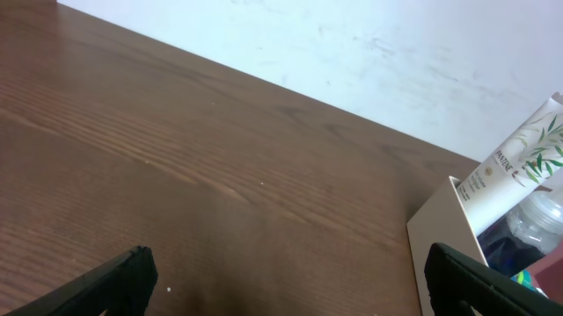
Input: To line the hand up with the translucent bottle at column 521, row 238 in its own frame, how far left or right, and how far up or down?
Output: 0.23 m right and 0.12 m down
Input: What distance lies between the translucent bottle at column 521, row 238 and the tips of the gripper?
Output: 0.29 m
